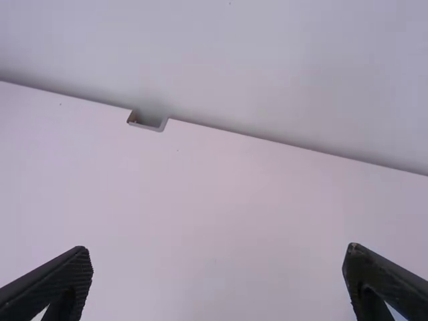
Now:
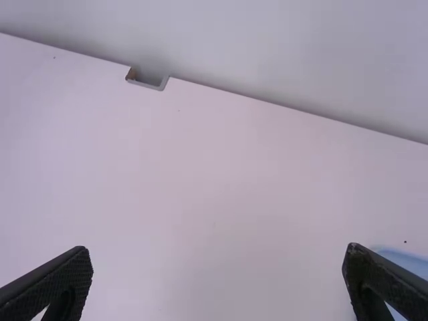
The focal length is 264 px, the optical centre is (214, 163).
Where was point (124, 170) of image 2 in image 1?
[126, 212]
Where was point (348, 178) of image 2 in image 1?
[347, 211]
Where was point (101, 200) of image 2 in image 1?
[103, 244]
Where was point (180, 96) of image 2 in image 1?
[180, 137]
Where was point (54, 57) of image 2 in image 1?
[59, 104]
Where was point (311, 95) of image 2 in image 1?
[305, 132]
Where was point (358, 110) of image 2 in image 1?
[351, 144]
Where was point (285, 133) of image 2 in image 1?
[283, 169]
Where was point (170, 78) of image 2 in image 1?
[169, 119]
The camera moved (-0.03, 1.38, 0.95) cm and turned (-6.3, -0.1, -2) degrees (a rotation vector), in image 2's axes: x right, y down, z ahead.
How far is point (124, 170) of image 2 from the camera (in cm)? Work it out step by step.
Match in image 1: (126, 212)
Lens distortion: small
Corrected for the turn = (126, 212) rotated by (6.3, 0.1, 2) degrees = (127, 179)
Disparity in y = 179 − 170 = 9 px, too small to triangulate
Depth ≈ 35.2 cm
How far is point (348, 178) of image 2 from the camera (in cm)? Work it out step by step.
Match in image 1: (347, 211)
Lens distortion: small
Corrected for the turn = (347, 211) rotated by (6.3, 0.1, 2) degrees = (344, 186)
Disparity in y = 186 − 178 = 8 px, too small to triangulate
Depth ≈ 37.1 cm
